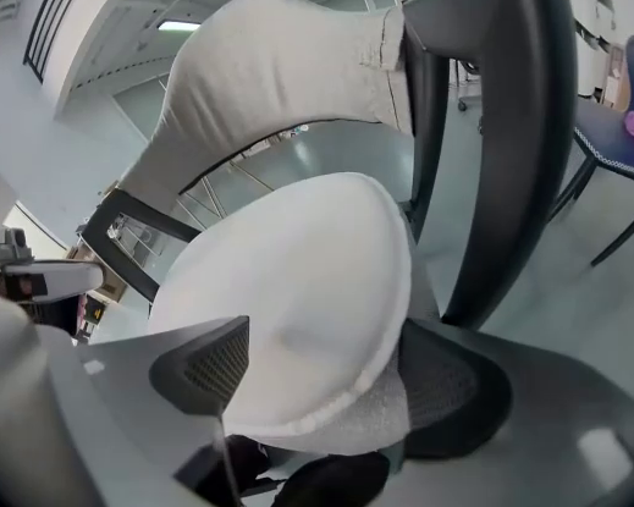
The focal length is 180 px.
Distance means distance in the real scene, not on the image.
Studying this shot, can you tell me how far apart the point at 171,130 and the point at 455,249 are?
84.8cm

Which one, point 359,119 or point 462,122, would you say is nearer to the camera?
point 359,119

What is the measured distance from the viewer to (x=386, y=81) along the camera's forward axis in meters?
0.109

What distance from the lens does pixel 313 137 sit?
150.3 centimetres

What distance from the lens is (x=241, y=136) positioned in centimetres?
30.3

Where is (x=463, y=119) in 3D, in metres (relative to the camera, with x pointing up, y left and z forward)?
(0.890, -1.014, 0.855)

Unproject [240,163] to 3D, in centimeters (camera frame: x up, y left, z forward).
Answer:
(102.8, 90.4, 189.7)

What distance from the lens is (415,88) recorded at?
0.093m

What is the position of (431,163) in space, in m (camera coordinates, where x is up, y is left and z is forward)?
(0.083, -0.109, 0.144)

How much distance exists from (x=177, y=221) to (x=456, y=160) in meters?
1.156

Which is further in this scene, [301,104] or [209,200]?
[209,200]

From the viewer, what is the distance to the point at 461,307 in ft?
0.377

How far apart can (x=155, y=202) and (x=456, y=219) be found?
908 millimetres

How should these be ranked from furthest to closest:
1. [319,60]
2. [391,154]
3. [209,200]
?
1. [209,200]
2. [391,154]
3. [319,60]

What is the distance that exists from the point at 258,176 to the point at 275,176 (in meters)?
0.229

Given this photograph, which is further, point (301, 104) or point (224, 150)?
point (224, 150)

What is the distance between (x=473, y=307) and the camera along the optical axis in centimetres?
10.1

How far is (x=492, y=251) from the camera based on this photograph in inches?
2.76

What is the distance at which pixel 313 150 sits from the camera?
1.342 m

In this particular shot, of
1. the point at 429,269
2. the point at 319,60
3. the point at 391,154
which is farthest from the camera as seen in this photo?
the point at 391,154

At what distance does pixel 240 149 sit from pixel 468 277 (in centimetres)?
40.8

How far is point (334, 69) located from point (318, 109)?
7.8 centimetres

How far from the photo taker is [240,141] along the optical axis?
310 millimetres
